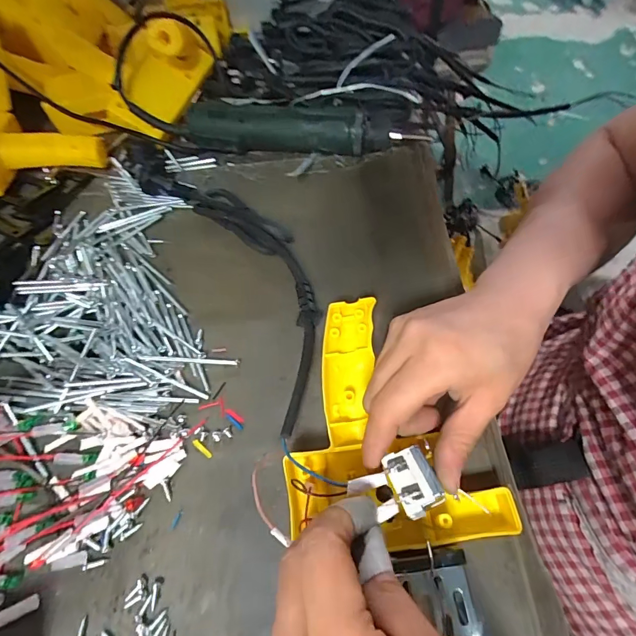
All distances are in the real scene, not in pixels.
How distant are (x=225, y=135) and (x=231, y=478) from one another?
0.326 meters

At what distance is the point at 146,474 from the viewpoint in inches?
10.03

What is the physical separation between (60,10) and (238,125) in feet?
0.881

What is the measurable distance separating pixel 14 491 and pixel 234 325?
0.181 metres

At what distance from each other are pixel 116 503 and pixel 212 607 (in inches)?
3.49

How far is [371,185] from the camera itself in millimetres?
387

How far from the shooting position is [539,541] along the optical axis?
280mm

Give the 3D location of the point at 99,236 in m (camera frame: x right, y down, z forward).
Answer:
(-0.206, -0.077, 0.359)

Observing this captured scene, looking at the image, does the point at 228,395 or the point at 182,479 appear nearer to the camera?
the point at 182,479

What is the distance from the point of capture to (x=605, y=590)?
0.243 metres

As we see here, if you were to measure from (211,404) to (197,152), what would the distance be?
10.99 inches

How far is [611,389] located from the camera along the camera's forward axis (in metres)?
0.241

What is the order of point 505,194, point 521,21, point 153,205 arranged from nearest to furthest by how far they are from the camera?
point 153,205
point 505,194
point 521,21

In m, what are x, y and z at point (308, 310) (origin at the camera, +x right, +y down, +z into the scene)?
(-0.007, -0.006, 0.290)

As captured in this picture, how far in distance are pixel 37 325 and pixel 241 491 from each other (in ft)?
0.701

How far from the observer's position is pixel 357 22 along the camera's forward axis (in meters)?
0.460

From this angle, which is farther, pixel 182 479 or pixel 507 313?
pixel 182 479

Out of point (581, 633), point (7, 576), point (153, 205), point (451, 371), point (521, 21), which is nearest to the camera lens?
point (451, 371)

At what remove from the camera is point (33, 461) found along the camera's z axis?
262mm

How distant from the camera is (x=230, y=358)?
0.294 meters

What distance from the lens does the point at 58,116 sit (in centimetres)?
41.8

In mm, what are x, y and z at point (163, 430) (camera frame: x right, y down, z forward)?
(-107, 78, 266)

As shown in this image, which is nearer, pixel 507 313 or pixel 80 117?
pixel 507 313
